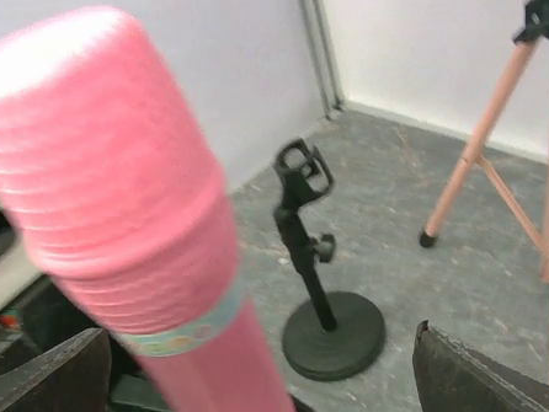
Operator: Assuming x increases rightward, does the microphone seen at (x=101, y=165) have a smaller x-coordinate than the image's centre pixel?
Robot: yes
Operator: If the robot grabbed at the view's centre and missed the microphone seen at (x=101, y=165), which way should the next attempt move, left or right?
Robot: left
